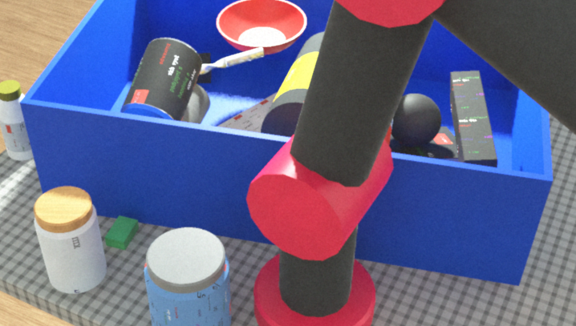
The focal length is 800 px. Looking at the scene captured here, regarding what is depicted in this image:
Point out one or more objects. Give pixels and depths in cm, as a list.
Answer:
- bowl [261,24]: 118.1 cm
- jar [188,288]: 80.3 cm
- bottle [13,120]: 105.8 cm
- can [164,80]: 97.0 cm

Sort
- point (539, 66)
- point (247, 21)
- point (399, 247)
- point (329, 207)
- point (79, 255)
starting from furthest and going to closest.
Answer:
1. point (247, 21)
2. point (399, 247)
3. point (79, 255)
4. point (329, 207)
5. point (539, 66)

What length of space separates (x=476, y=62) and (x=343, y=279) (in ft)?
1.70

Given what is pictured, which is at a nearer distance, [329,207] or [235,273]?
[329,207]

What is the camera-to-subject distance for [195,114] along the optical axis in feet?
3.46

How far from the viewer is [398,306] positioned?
3.045ft

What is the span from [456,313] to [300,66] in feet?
1.16

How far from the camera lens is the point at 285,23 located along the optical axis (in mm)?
1172

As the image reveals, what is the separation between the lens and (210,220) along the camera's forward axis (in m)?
0.99

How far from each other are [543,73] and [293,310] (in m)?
0.43

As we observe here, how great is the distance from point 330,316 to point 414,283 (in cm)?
13.5

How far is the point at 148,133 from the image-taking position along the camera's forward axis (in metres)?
0.92

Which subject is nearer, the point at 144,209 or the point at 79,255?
the point at 79,255

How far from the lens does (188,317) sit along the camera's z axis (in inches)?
32.59

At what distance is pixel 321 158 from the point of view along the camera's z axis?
28.13 inches

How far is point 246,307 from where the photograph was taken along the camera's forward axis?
92.2 centimetres

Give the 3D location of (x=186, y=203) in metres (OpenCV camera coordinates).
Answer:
(-0.124, 0.050, 0.979)

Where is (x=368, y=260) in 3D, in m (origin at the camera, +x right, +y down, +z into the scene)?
(0.098, 0.119, 0.979)
